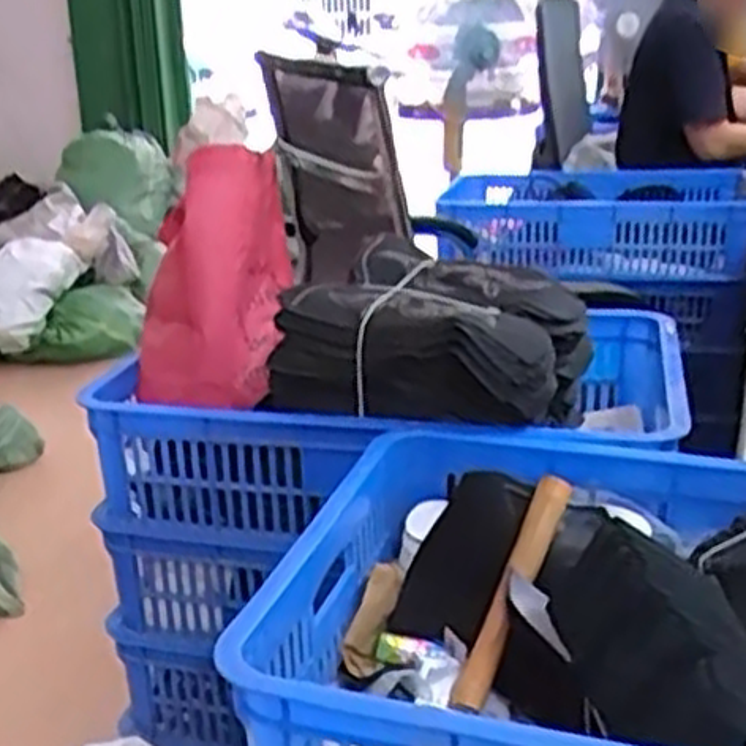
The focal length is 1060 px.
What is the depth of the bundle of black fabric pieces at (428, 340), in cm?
102.3
